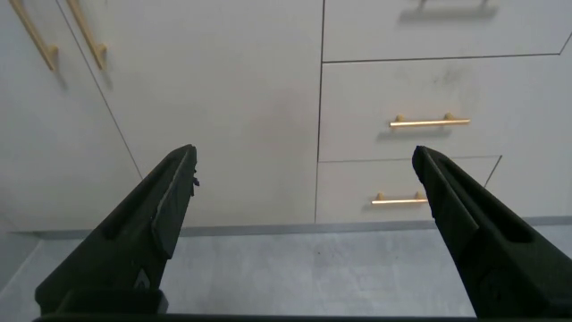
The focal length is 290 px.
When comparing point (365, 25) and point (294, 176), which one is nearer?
point (365, 25)

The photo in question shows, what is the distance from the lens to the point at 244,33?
439mm

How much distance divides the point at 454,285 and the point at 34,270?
1.078m

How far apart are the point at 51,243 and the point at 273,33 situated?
2.909ft

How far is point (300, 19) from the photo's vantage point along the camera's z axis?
0.426 meters

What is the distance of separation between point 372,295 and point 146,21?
709 mm

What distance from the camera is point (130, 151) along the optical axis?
0.588 metres

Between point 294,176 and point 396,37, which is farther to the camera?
point 294,176

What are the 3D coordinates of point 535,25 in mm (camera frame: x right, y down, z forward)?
(376, -202, 443)

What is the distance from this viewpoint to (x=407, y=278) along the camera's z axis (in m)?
0.707

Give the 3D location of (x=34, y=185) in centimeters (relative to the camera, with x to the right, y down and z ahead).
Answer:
(-55.7, 5.8, 64.7)

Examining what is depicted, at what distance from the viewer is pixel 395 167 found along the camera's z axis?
1.984 ft

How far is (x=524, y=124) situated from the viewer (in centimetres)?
55.5

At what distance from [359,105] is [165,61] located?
0.330 meters

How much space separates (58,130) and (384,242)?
77.3 centimetres

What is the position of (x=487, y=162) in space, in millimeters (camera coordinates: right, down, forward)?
(421, 6, 611)

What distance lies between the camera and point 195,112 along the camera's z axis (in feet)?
1.726

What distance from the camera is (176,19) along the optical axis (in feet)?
1.403

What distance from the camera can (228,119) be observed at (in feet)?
1.751

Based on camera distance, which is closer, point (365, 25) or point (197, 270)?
point (365, 25)

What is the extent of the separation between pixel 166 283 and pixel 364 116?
0.628 m
